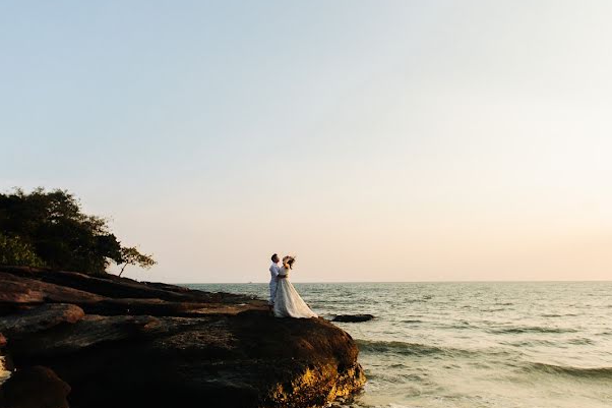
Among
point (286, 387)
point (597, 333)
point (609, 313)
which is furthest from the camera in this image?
point (609, 313)

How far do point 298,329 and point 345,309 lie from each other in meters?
42.4

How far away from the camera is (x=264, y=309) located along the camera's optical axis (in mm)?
16746

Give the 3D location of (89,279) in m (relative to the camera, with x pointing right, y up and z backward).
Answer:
(-9.05, -3.16, -19.20)

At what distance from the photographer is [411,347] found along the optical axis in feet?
81.8

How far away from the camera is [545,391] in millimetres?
16334

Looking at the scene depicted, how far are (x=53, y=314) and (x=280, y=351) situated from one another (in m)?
6.33

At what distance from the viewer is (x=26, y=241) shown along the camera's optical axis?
45.6 metres

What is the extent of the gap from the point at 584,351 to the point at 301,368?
1983cm

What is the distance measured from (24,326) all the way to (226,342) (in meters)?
5.20

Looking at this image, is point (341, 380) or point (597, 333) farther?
point (597, 333)

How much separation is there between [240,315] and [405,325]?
83.5ft

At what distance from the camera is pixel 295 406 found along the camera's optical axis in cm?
1131

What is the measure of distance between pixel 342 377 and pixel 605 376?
474 inches

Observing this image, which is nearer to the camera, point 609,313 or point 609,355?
point 609,355

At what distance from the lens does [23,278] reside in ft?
52.6

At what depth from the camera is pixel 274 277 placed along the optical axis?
1554 centimetres

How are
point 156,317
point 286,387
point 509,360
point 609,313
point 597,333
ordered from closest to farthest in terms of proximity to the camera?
1. point 286,387
2. point 156,317
3. point 509,360
4. point 597,333
5. point 609,313

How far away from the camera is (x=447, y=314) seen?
4694 centimetres

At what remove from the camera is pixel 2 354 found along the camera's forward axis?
31.3ft

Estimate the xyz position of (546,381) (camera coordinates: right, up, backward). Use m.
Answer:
(9.40, -6.92, -17.81)

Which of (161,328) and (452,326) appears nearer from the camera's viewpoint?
(161,328)

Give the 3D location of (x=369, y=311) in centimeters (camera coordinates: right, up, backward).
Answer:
(731, -1237, -5235)
